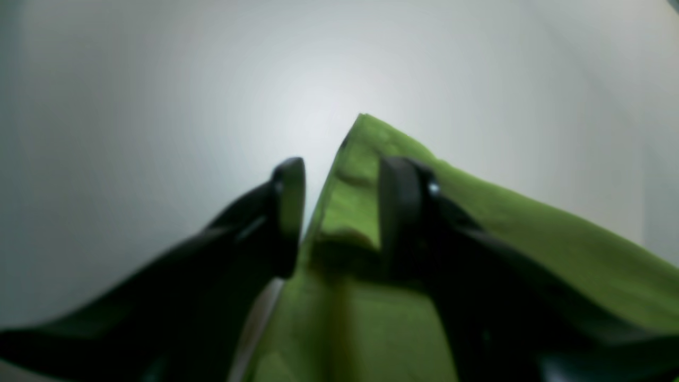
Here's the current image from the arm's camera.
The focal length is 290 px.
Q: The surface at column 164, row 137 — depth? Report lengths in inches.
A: The surface at column 164, row 137 sits 7.3 in from the camera.
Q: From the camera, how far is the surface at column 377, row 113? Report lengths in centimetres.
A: From the viewpoint of this photo, the surface at column 377, row 113 is 22.1 cm away.
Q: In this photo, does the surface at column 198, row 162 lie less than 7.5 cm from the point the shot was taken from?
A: no
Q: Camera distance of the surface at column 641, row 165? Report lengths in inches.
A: Relative to the camera, the surface at column 641, row 165 sits at a depth of 10.4 in.
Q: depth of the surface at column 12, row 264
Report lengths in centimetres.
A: Measured from the camera, the surface at column 12, row 264 is 15.0 cm away.
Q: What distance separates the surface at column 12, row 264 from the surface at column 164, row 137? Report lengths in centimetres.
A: A string stretched from the surface at column 12, row 264 to the surface at column 164, row 137 would measure 10.2 cm.
